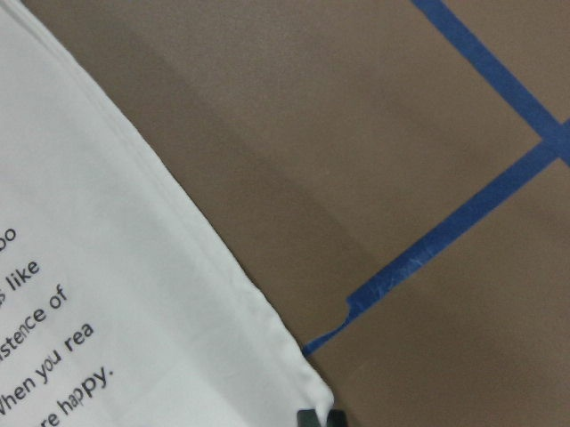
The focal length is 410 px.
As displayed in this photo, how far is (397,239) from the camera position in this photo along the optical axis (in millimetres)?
190

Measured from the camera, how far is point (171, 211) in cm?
20.5

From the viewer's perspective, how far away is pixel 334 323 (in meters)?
0.192

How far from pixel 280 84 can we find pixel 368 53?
1.75 inches

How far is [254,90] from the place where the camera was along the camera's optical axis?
206 millimetres

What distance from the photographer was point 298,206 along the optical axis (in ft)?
0.651

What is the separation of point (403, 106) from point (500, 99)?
0.139 ft

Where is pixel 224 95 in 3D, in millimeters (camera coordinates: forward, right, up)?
(209, -31, 59)

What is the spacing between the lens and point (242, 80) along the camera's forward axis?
20.8 centimetres

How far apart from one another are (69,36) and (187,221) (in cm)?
12.5

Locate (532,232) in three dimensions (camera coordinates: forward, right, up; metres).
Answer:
(0.181, 0.108, -0.009)

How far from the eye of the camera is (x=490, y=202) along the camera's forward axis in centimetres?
18.5

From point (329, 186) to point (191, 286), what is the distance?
8.3 cm

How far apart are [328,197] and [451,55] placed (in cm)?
8.8

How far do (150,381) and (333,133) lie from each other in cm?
14.9

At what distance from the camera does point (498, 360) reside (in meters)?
0.180

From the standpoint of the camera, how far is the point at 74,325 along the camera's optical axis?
20.7cm

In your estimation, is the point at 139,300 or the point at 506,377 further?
the point at 139,300

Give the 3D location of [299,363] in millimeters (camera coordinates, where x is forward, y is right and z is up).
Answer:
(183, 6, -67)
